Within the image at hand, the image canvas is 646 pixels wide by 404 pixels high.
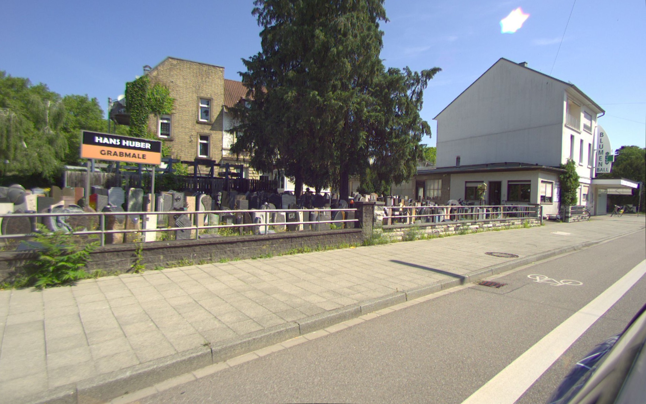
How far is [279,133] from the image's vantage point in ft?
49.9

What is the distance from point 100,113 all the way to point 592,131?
45368mm

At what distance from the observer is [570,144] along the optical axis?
90.1ft

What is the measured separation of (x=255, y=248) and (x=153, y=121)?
25.7 m

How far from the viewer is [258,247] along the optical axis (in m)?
6.87

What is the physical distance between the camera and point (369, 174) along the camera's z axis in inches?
611

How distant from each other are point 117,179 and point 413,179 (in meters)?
24.8

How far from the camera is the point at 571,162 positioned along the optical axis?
25.3 m

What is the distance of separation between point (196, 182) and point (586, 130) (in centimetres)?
3308

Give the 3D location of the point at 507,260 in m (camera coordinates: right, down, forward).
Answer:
(4.36, 1.38, 7.69)

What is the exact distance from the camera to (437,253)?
825 cm

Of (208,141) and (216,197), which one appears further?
(208,141)

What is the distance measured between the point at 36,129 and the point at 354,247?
39.3 metres

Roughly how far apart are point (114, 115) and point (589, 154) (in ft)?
144

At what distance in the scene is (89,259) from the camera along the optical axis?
495 cm

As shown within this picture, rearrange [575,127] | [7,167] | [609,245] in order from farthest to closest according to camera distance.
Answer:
[7,167]
[575,127]
[609,245]

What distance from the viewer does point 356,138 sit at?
1409 centimetres

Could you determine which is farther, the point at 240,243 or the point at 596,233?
the point at 596,233

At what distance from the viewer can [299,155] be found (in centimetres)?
1361

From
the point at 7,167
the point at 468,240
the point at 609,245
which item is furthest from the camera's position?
the point at 7,167

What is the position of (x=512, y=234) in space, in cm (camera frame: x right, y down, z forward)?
(734, 132, 1263)

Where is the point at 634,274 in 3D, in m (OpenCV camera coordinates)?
(6.49, 1.52, 6.87)

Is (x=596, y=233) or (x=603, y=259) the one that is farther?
(x=596, y=233)
